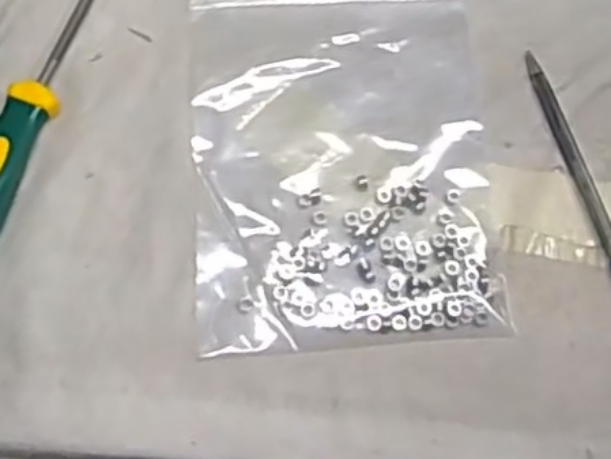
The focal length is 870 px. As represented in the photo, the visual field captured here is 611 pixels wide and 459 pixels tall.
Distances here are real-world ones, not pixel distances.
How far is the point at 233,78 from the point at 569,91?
0.178 m

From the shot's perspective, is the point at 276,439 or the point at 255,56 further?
the point at 255,56

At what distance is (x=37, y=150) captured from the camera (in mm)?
438

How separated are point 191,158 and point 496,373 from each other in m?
0.182

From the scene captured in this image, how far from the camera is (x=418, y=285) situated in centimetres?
42.5

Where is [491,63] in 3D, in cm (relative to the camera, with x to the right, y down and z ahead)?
(10.0, -8.9, 46.1)

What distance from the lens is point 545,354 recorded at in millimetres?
419

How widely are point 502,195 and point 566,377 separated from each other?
9.4cm

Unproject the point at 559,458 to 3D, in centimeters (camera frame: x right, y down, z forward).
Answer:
(11.6, 10.4, 40.3)

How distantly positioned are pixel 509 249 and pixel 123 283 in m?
0.189

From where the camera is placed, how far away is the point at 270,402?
1.348 ft

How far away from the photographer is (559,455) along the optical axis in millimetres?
403

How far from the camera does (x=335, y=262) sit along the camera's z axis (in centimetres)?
42.8

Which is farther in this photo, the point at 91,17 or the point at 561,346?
the point at 91,17

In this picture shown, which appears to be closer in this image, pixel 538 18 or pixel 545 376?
pixel 545 376

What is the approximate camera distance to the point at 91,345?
1.376 feet

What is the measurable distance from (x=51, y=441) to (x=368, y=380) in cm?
14.6

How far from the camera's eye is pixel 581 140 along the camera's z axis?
0.447 meters

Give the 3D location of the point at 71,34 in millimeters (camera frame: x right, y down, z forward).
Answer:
(-123, -102, 459)

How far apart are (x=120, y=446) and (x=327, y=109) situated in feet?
0.627

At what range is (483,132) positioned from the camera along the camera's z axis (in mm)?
451
